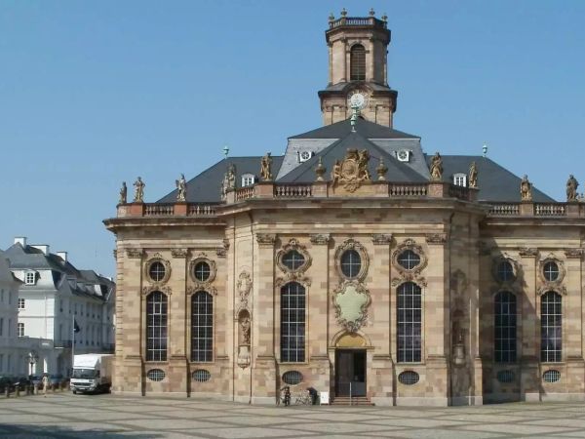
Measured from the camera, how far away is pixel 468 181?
6616 centimetres

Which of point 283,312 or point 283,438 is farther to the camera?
point 283,312

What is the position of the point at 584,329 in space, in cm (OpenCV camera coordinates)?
(1530, 575, 6404)

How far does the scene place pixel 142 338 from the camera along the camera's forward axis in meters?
65.8

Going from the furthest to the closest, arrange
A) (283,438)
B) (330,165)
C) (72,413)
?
1. (330,165)
2. (72,413)
3. (283,438)

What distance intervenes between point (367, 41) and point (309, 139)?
13841mm

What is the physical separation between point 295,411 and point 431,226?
11.5m

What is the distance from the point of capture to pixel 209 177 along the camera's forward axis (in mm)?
71577

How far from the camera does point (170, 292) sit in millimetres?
65767

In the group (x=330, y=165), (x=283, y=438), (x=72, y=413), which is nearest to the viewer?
(x=283, y=438)

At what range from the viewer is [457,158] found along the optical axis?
72343 mm

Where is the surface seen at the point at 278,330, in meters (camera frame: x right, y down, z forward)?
(-0.67, 5.25, 58.49)

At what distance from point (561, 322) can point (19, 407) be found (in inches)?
1091

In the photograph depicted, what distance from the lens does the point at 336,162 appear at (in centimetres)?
5871

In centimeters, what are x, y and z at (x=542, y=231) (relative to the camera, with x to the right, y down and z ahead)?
(1313, 64, 6426)

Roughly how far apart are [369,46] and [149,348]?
25986 millimetres

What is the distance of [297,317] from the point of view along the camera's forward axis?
58728 millimetres

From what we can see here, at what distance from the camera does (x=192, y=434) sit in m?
40.5

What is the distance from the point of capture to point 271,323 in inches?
2298

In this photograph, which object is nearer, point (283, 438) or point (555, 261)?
point (283, 438)

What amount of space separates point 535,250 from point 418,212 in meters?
9.10

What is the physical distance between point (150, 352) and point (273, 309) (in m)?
10.3

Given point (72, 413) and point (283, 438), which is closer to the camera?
point (283, 438)
